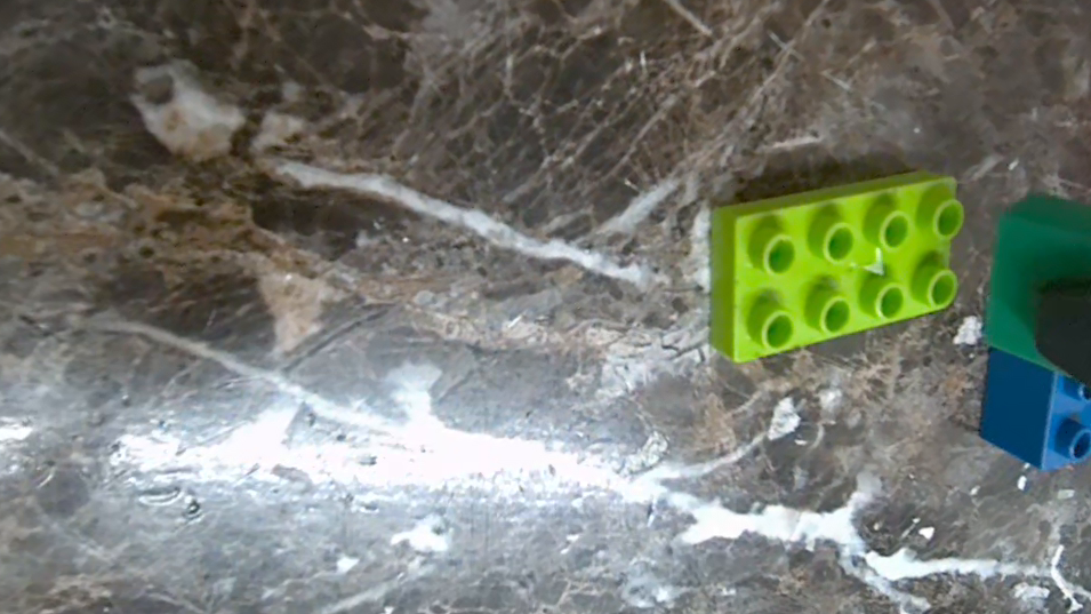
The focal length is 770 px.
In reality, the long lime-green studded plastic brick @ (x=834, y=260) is three centimetres wide.
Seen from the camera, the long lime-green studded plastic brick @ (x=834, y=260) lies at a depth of seventeen centimetres.
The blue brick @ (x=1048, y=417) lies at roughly twenty centimetres from the camera.
